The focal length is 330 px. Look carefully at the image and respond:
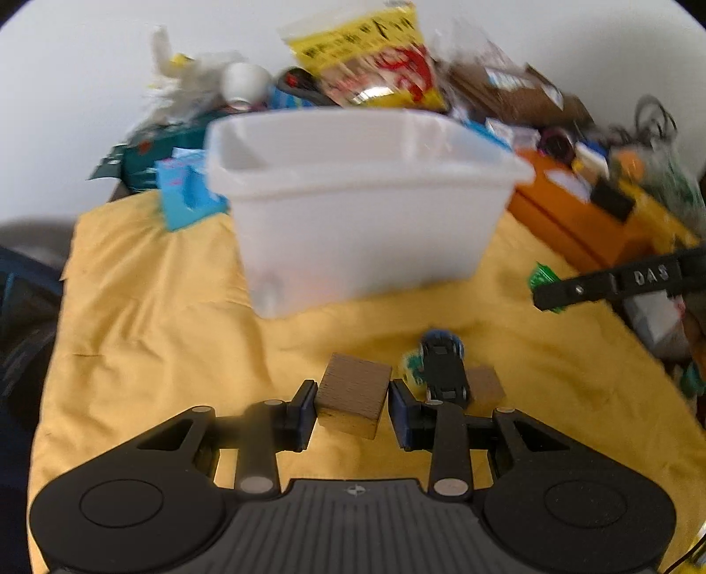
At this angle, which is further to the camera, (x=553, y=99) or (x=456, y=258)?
(x=553, y=99)

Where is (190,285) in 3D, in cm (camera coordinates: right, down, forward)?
(-15.7, -2.8, 29.1)

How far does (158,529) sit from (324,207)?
0.203 metres

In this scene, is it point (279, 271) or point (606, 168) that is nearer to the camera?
point (279, 271)

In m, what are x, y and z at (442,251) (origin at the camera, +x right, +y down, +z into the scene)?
(0.083, -0.058, 0.291)

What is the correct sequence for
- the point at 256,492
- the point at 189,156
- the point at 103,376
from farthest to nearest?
1. the point at 189,156
2. the point at 103,376
3. the point at 256,492

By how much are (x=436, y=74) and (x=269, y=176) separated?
510 mm

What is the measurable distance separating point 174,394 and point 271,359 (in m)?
0.081

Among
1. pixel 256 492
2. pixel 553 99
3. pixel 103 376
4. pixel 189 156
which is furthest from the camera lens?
pixel 553 99

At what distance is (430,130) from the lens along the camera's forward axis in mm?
349

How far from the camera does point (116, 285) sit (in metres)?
0.263

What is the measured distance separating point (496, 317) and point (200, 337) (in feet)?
0.887

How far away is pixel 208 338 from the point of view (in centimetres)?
24.7

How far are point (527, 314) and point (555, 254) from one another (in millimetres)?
150

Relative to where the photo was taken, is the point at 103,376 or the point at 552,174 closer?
the point at 103,376

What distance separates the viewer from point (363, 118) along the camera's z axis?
0.322 m

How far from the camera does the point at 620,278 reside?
5.39 inches

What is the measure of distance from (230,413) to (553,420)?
0.253 meters

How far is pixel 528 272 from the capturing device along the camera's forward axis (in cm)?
35.4

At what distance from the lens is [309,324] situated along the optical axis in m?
0.277

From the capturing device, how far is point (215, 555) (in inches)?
1.56

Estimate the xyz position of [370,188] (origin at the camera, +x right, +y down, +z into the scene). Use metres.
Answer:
(0.012, -0.084, 0.210)

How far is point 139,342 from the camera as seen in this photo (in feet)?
0.791
